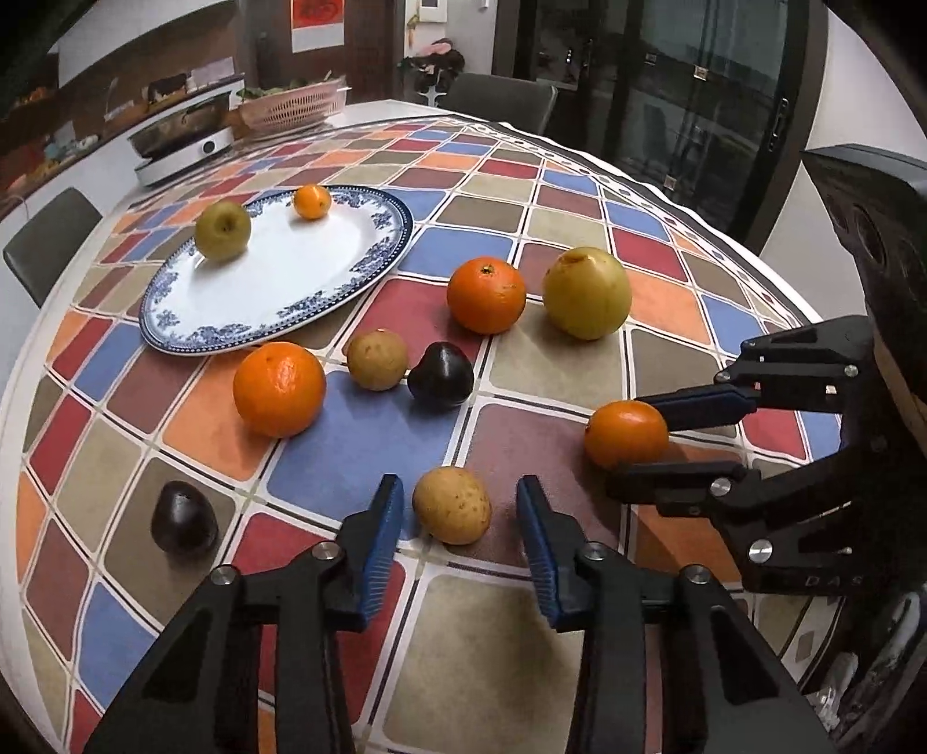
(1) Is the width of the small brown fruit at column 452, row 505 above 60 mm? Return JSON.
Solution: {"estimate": false}
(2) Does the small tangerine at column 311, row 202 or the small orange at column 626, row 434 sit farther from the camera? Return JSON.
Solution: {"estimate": "small tangerine"}
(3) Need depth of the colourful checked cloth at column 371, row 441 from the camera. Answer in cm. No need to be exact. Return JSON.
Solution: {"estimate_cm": 14}
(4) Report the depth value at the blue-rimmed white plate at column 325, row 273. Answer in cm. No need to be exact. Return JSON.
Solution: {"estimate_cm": 21}
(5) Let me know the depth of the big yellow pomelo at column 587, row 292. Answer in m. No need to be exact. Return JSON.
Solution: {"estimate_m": 0.16}
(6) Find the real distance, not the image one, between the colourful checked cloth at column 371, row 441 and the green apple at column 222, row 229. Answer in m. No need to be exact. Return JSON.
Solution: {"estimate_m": 0.20}
